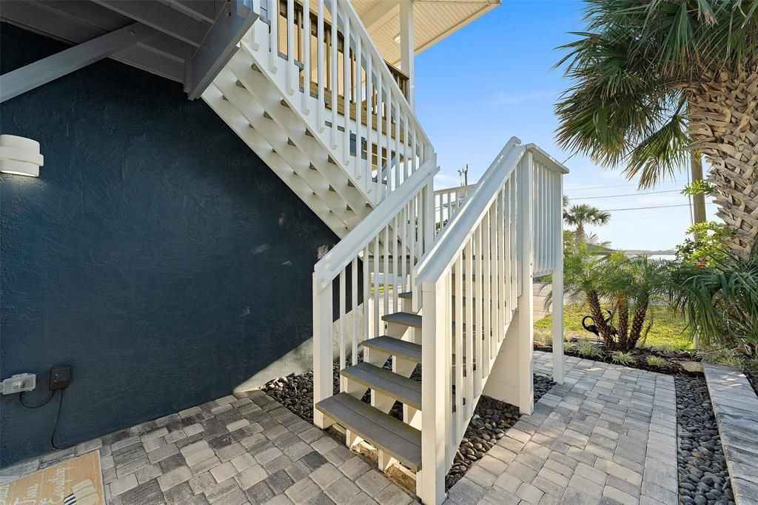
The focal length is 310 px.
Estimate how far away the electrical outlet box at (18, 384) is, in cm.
184.5
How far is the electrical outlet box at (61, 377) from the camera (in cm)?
196.8
